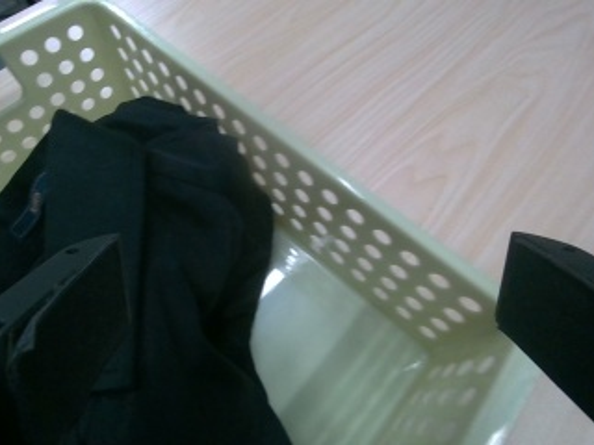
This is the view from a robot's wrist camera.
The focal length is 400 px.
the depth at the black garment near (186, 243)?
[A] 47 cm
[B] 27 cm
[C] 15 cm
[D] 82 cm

C

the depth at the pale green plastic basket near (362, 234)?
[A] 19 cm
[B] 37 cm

A

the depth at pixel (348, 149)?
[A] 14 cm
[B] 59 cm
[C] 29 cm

C

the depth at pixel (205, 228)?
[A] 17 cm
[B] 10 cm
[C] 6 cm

A

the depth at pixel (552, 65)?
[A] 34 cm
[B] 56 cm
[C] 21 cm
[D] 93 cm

A

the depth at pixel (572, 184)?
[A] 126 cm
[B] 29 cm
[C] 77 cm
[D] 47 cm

B

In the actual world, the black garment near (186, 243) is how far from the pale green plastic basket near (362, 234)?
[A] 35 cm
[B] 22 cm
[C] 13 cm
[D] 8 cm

D

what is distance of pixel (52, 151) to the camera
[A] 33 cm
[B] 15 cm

B

